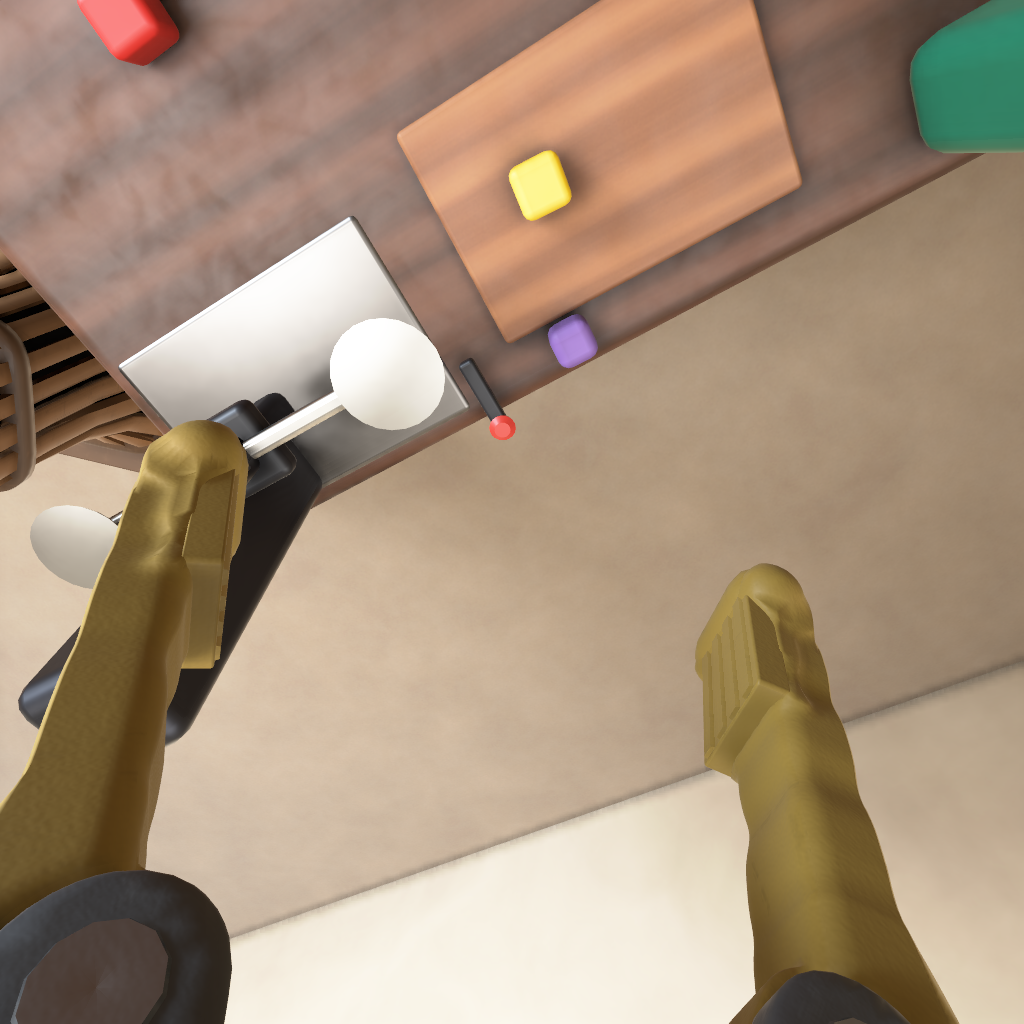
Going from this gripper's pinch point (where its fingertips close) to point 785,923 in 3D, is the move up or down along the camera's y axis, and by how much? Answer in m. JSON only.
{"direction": "down", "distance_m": 0.042}

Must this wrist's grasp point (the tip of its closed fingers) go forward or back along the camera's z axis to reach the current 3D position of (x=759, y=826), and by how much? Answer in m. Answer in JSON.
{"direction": "back", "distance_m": 0.040}

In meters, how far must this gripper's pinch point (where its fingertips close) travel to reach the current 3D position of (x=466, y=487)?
1.275

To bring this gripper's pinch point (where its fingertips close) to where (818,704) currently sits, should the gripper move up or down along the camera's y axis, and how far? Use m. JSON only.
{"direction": "down", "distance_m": 0.024}

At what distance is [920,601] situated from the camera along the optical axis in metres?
1.576

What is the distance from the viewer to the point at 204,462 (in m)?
0.109

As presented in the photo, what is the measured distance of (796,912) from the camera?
0.248 feet

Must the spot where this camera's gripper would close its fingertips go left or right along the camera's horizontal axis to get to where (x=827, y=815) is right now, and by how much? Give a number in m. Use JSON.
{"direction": "right", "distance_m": 0.046}

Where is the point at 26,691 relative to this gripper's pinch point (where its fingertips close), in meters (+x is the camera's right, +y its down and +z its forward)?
(-0.213, 0.072, 0.147)

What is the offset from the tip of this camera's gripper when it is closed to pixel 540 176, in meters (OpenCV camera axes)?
(0.021, -0.209, 0.242)

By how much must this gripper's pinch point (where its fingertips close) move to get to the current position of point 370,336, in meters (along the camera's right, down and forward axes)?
(-0.068, -0.098, 0.185)

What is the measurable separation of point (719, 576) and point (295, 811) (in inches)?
57.24

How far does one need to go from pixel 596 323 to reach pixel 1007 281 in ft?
3.914

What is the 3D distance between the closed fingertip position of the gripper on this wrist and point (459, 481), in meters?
1.269

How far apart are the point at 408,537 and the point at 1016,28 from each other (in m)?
1.293

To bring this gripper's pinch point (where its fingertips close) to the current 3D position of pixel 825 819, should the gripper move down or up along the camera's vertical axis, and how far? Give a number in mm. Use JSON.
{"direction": "down", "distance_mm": 32}

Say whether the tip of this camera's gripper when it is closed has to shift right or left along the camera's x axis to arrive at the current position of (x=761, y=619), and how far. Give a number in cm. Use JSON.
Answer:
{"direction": "right", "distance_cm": 5.2}

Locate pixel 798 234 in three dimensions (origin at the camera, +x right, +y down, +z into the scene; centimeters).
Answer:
(19.7, -19.1, 43.4)

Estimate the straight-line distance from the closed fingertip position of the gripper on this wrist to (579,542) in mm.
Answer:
1355

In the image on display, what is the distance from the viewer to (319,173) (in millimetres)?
412
